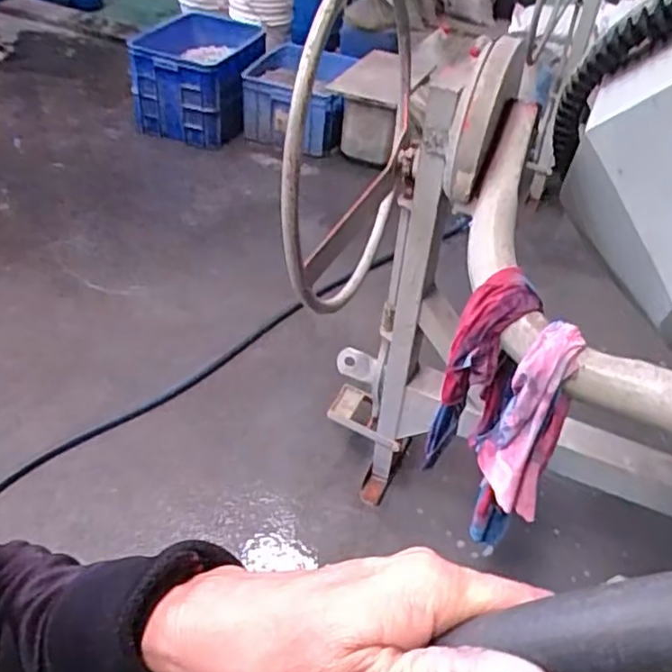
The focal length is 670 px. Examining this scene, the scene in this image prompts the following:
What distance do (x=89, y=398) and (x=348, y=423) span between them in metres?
0.752

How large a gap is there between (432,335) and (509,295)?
49.2cm

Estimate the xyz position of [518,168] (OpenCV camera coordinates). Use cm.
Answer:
(29.0, -26.7, 106.1)

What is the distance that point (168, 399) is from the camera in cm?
187.6

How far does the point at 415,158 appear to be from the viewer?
48.24 inches

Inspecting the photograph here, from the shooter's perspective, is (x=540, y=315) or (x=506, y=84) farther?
(x=506, y=84)

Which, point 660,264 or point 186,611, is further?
point 660,264

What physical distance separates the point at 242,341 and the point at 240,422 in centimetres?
40.4

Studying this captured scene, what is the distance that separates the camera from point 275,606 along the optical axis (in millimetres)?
211

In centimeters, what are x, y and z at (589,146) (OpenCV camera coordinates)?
(40.3, -30.1, 105.4)

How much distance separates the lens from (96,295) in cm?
219.5

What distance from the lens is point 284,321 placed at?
2190 mm

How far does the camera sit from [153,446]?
5.871 feet

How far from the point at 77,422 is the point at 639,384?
57.20 inches

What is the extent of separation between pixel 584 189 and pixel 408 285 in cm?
40.4

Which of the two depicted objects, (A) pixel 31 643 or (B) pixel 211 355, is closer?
(A) pixel 31 643

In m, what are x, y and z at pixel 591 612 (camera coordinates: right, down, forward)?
(0.066, 0.072, 0.168)

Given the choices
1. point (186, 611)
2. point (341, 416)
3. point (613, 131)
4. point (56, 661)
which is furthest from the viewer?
point (341, 416)

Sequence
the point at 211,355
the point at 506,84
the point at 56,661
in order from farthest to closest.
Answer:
the point at 211,355 > the point at 506,84 > the point at 56,661

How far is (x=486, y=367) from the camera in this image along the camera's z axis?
1072 millimetres

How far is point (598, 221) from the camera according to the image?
1128 millimetres

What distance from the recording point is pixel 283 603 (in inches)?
8.26

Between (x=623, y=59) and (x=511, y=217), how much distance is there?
0.275m
